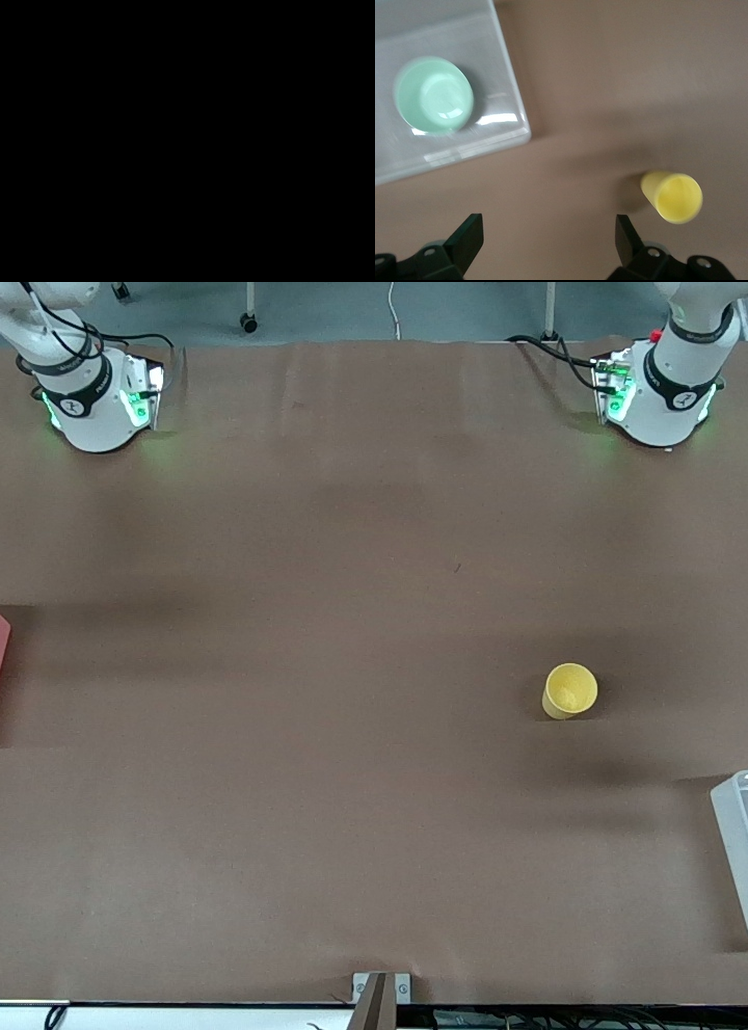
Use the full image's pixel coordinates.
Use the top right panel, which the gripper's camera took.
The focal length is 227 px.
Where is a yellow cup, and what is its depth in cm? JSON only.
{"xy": [672, 195], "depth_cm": 40.8}
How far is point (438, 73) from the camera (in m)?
0.380
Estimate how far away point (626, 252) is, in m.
0.123
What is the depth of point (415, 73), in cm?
36.4
